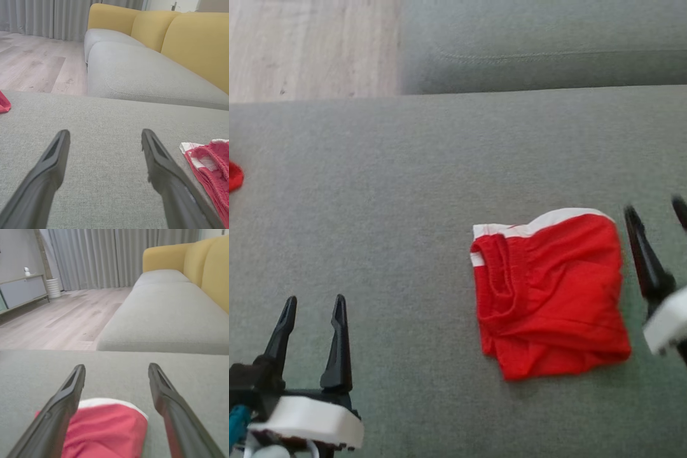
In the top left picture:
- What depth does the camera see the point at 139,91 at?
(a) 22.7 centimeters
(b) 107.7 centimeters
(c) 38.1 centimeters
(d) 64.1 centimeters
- d
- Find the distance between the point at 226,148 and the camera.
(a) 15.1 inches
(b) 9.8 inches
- b
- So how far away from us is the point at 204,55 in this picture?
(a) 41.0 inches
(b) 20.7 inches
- a
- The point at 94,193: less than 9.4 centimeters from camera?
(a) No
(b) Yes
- a
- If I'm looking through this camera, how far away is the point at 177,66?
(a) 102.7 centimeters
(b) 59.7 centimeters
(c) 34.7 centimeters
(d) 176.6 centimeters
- a
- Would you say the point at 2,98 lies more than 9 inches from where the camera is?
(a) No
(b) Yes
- b
